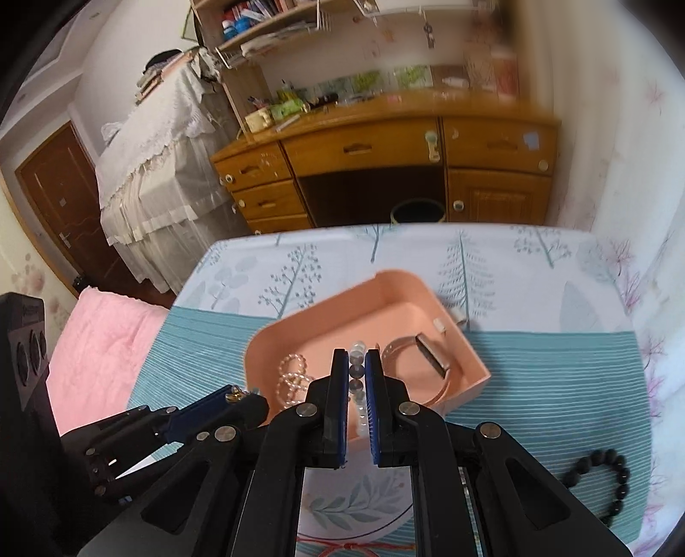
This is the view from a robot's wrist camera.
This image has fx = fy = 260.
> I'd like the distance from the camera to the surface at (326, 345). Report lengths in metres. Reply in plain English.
Relative to the camera, the surface at (326, 345) sits at a depth of 0.261 m.
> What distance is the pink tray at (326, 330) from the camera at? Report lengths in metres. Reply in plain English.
Along the camera's viewing axis, the pink tray at (326, 330) is 0.265 m out.
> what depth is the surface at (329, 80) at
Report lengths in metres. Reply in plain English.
The surface at (329, 80) is at a depth of 0.918 m.
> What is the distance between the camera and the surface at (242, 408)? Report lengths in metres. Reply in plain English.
The surface at (242, 408) sits 0.122 m from the camera.
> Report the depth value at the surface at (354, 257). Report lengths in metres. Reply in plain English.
Measured from the camera, the surface at (354, 257) is 0.334 m away.
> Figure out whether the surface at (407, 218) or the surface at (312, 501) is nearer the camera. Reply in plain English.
Of the surface at (312, 501) and the surface at (407, 218), nearest the camera position is the surface at (312, 501).
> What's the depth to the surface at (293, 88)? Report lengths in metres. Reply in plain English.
The range from the camera to the surface at (293, 88) is 0.963 m.
